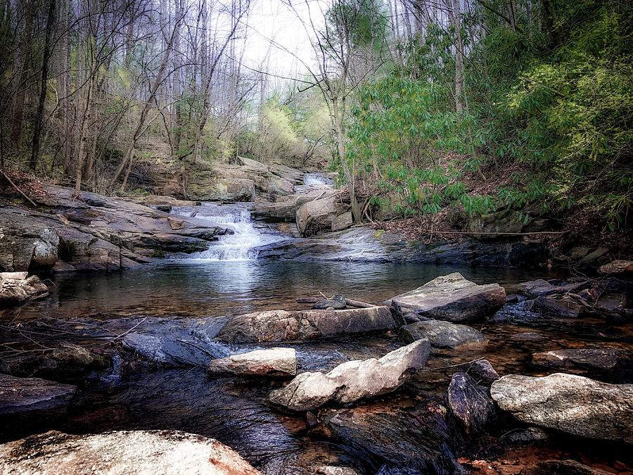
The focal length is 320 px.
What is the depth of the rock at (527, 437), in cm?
184.0
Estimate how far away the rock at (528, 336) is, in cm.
365.1
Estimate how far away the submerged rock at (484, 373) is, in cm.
262.7
